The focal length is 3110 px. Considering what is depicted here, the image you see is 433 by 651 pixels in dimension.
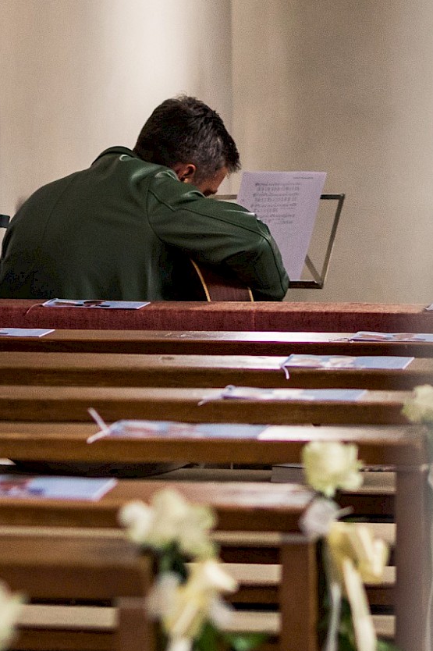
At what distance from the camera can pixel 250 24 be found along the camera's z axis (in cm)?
1991

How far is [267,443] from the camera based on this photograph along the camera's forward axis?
4019mm

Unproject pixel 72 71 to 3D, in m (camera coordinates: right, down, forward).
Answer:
(-0.56, -0.99, 12.07)

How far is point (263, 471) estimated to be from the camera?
645cm

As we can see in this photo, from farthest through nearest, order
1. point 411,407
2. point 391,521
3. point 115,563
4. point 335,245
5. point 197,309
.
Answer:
point 335,245 → point 197,309 → point 391,521 → point 411,407 → point 115,563

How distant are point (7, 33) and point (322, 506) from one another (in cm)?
724

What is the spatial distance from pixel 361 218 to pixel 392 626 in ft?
52.6

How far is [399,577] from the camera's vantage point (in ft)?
12.7

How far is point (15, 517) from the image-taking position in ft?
10.9

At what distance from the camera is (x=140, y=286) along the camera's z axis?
26.8ft

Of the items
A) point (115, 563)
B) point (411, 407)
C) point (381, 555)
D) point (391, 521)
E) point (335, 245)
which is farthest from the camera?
point (335, 245)

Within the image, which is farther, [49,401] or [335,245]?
[335,245]

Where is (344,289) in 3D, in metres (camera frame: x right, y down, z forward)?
(0.83, -0.24, 20.25)

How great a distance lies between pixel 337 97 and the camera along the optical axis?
20350mm

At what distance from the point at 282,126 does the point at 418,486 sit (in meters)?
16.4

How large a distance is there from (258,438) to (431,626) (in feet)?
1.32

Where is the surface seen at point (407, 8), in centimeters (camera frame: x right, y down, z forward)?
(125, -207, 2032)

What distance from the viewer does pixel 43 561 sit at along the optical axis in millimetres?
2784

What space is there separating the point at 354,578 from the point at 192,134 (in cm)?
557

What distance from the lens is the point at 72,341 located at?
6413mm

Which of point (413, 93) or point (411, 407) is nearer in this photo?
point (411, 407)

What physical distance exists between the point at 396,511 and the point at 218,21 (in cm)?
1507

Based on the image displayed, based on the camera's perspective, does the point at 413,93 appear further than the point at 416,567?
Yes
